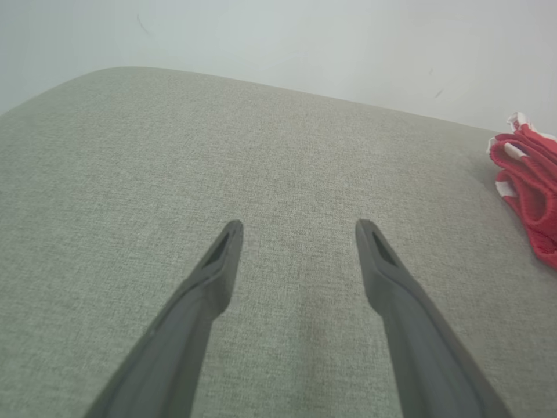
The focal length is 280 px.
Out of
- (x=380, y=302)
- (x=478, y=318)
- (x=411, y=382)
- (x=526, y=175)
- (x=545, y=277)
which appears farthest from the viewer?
(x=526, y=175)

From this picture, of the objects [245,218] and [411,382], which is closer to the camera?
[411,382]

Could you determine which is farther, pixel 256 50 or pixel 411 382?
pixel 256 50

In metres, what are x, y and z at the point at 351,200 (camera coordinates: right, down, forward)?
(0.057, -0.007, 0.216)

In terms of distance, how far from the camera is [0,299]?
0.147m

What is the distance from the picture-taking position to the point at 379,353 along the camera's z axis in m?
0.142

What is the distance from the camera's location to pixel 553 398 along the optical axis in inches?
5.18

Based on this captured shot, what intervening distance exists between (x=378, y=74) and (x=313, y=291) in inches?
20.78

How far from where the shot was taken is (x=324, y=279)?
16.8cm

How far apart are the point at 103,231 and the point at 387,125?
312 millimetres

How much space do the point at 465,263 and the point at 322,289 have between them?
10.6cm

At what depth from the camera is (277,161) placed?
24.4cm

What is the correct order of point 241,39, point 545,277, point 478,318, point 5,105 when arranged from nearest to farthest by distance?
point 478,318 < point 545,277 < point 241,39 < point 5,105

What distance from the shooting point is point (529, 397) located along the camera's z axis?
13.2 centimetres

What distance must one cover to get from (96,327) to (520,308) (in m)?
0.249

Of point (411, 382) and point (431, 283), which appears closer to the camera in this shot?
point (411, 382)

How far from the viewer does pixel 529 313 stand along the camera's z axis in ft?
0.534

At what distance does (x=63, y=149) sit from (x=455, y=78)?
0.638 m

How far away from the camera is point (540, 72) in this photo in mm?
504

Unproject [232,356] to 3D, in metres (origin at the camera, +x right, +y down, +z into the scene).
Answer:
(-0.023, 0.074, 0.138)

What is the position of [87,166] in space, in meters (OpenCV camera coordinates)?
(-0.146, -0.032, 0.223)

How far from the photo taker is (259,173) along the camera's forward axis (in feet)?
0.752

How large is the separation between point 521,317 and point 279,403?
0.159m
